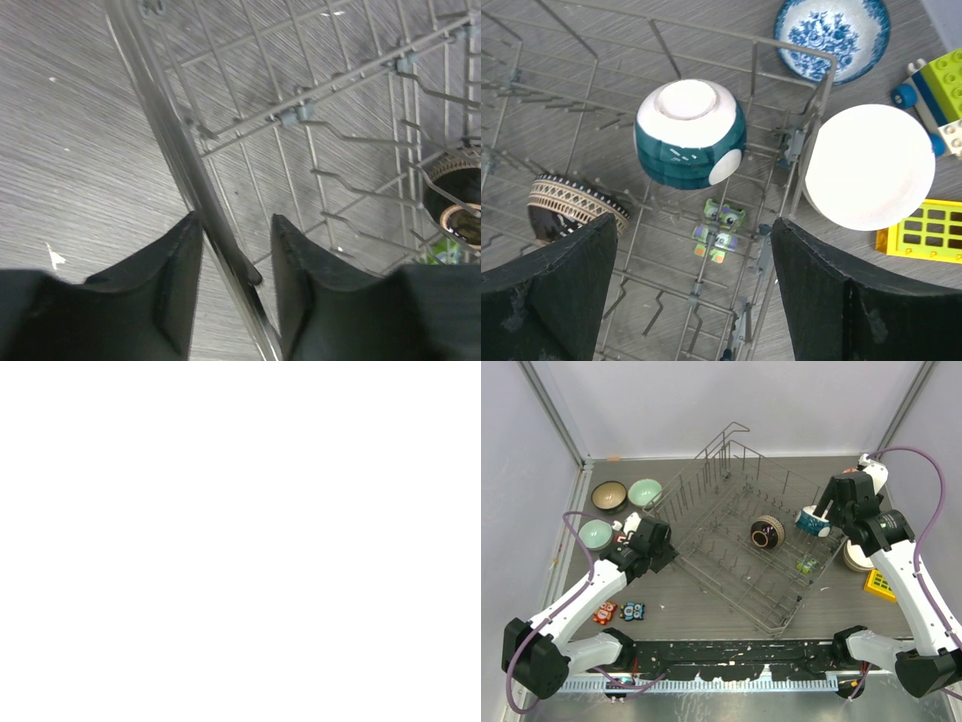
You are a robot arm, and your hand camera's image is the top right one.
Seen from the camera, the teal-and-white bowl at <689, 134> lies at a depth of 28 centimeters.
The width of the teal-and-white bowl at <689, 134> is 10 centimeters.
